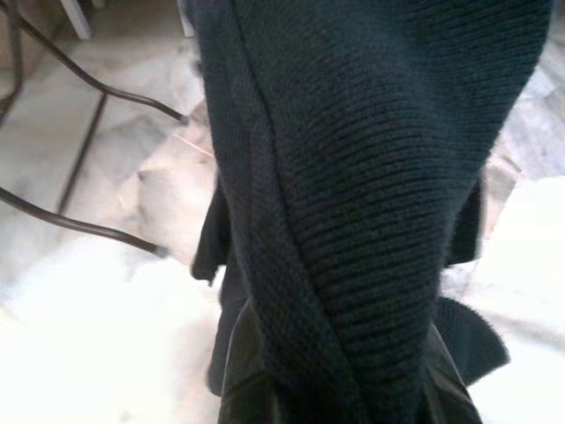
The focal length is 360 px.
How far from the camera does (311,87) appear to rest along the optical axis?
0.061m

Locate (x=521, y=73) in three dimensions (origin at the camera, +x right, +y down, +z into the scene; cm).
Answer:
(4.5, -2.6, 6.8)

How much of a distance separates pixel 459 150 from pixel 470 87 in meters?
0.014

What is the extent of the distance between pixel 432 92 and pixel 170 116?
3.412ft

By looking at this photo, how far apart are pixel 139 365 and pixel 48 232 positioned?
401 millimetres

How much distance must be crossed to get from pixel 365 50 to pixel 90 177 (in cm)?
100.5

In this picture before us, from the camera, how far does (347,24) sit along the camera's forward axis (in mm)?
65

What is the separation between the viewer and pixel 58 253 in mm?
828

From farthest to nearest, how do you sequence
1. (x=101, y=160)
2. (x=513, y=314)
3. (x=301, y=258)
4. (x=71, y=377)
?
(x=101, y=160)
(x=513, y=314)
(x=71, y=377)
(x=301, y=258)

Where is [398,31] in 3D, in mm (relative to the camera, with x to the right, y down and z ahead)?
(21, -35, 68)

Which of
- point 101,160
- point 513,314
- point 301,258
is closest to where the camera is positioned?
point 301,258

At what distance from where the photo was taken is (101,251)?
83.1cm

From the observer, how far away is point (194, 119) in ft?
3.416

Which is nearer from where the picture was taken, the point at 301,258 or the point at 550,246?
the point at 301,258

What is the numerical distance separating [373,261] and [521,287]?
0.963 meters

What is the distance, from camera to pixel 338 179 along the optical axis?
5.7cm

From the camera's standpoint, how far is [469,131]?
0.067 meters

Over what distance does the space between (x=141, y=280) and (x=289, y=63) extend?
81.7 cm

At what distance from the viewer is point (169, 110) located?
1002 mm

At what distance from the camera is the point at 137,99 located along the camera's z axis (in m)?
0.990

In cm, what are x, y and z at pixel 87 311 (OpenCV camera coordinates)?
(-42.0, 21.0, 76.1)

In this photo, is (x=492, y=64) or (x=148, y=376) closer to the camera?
(x=492, y=64)

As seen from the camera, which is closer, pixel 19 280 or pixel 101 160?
pixel 19 280
